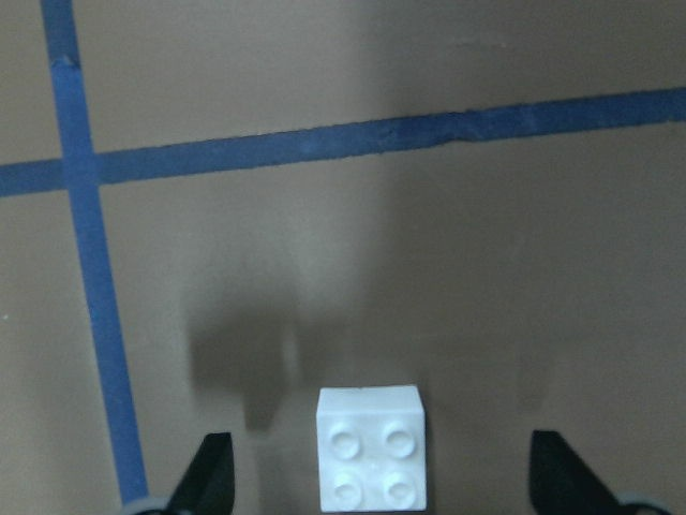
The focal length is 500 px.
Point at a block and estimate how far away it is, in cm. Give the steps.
Location: (371, 461)
Edge pixels: (318, 451), (426, 447)
Size in the image = sqrt((426 - 318)**2 + (451 - 447)**2) = 108 px
Physical size ~ 3.2 cm
Depth = focal length * physical size / size in the image = 500 * 3.2 / 108 = 14.8 cm
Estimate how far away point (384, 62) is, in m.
0.154
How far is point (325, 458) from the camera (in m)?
0.146
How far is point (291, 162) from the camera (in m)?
0.158
